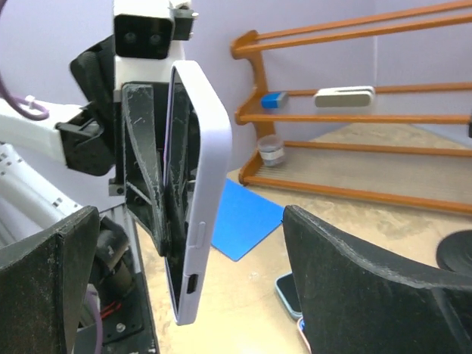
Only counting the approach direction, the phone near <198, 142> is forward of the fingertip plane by 1.3 centimetres.
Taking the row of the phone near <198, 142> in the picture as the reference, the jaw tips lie below it.
